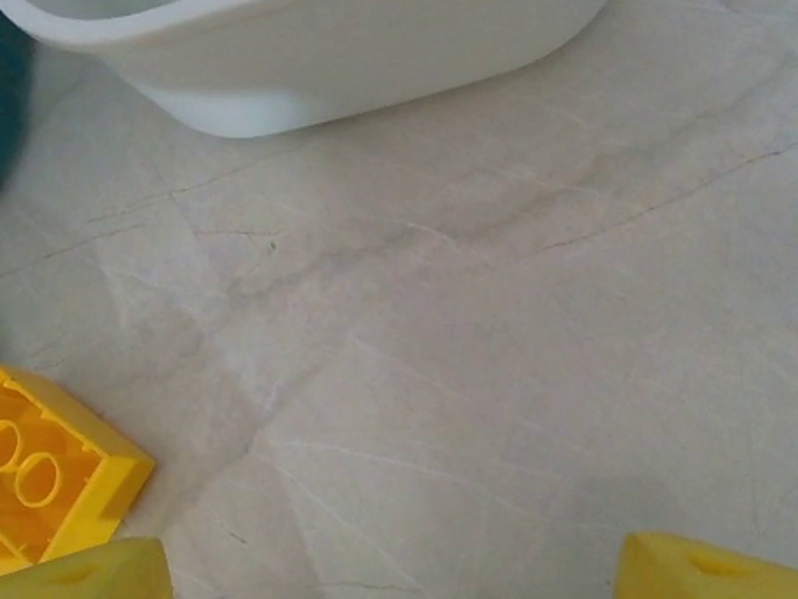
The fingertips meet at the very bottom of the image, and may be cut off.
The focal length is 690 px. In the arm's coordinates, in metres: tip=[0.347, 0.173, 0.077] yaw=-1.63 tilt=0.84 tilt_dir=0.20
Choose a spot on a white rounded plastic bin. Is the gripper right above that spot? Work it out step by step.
White rounded plastic bin: at (353, 58)
Going straight down, the gripper lands at: (472, 566)
Offset right in the image ≈ -0.015 m
Offset up in the image ≈ 0.111 m
Image right, in the arm's axes = (cos(yaw), sin(yaw)) = (cos(-1.63), sin(-1.63)) = (-0.059, -0.998)
Image up, in the arm's axes = (-sin(yaw), cos(yaw)) = (0.998, -0.059)
Move = offset right × image right + offset up × image up = -0.015 × (-0.059, -0.998) + 0.111 × (0.998, -0.059) = (0.112, 0.008) m
Target = tip + move = (0.347, 0.173) + (0.112, 0.008) = (0.459, 0.181) m
Distance to move = √(0.112² + 0.008²) = 0.112 m
Lined up (within 0.02 m)? 0.112 ≥ 0.02, so no
